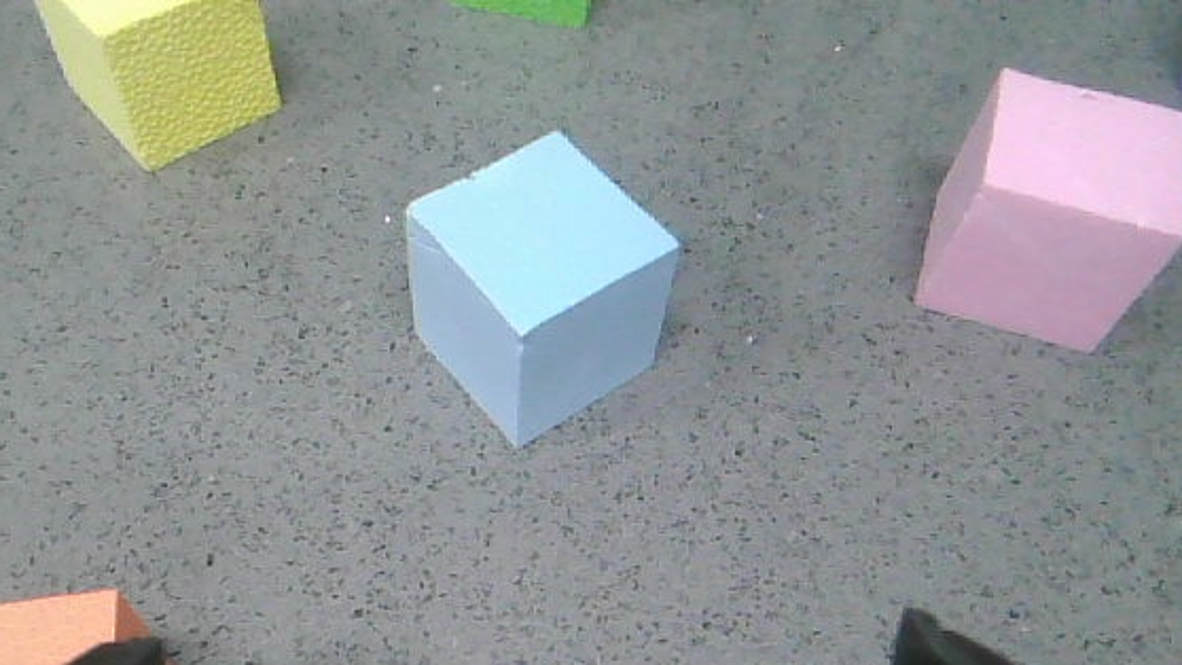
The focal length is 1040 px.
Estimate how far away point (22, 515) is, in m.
0.319
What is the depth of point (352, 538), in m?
0.319
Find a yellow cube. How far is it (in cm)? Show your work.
Location: (172, 73)
Opposite edges: (70, 84), (276, 84)
Span in the image = 276 - 70 = 206 px
Physical span: about 7.8 cm
Distance from the camera = focal length * physical span / span in the image = 1040 * 7.8 / 206 = 39.4 cm
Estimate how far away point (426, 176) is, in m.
0.402
